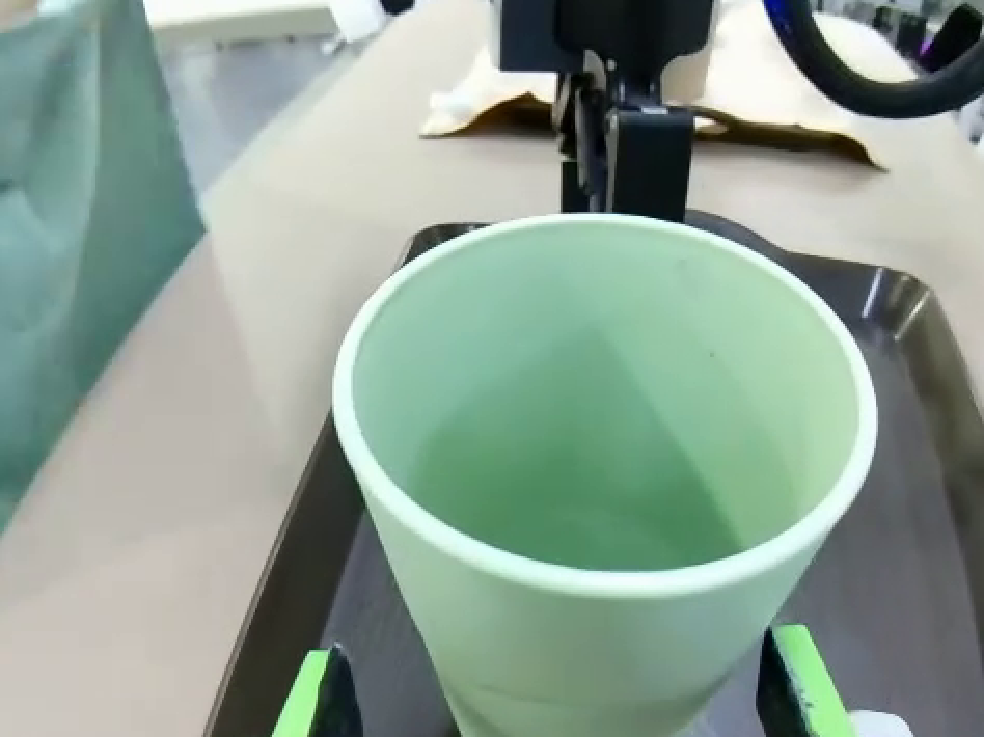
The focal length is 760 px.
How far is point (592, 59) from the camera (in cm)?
25.6
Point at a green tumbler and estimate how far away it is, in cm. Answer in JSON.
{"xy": [605, 526], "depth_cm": 19.8}
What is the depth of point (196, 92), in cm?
299.0
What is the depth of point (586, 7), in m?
0.236
